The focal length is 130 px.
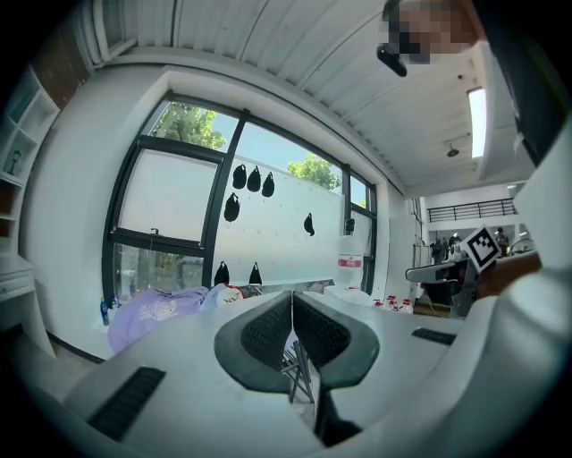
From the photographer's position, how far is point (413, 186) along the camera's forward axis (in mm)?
2648

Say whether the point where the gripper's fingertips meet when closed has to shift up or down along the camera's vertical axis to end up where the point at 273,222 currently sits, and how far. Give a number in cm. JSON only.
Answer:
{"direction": "up", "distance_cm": 10.7}

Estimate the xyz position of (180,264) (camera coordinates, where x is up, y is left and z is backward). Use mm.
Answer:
(-309, 909, -925)

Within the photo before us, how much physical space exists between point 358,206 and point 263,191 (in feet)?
5.367

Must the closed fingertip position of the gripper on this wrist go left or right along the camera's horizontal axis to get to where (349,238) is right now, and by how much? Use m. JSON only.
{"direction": "right", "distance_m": 0.486}

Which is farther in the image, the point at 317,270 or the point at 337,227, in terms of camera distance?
the point at 337,227

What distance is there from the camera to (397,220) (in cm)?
203.4

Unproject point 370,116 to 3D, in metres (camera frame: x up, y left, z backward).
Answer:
(1.462, -1.060, -1.319)

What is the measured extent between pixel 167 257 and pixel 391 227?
310.4 centimetres

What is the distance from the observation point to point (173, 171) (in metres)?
0.901

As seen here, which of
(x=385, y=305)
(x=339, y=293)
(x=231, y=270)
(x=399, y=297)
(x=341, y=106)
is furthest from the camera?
(x=399, y=297)

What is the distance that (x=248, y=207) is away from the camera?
4.129ft

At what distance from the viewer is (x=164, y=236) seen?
0.820 metres

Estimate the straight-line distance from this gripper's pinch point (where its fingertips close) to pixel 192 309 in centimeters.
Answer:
62.4

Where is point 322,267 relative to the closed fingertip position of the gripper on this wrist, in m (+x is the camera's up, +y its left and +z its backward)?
(-0.477, -0.413, -1.585)

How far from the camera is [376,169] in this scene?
2077 millimetres

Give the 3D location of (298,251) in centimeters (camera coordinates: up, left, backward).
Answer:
(-27.9, -9.2, -151.8)

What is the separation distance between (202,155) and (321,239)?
1589 mm

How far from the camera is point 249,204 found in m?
1.268

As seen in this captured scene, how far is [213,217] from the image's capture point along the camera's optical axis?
39.64 inches

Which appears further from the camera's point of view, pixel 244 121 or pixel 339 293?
pixel 244 121

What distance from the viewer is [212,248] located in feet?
3.235

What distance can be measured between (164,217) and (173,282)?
0.543m

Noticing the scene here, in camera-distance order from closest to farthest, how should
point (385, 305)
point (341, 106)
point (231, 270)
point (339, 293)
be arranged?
point (339, 293), point (231, 270), point (341, 106), point (385, 305)

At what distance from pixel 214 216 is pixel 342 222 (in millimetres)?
1662

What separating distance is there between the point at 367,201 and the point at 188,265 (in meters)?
2.949

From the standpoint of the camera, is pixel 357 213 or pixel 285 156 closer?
pixel 285 156
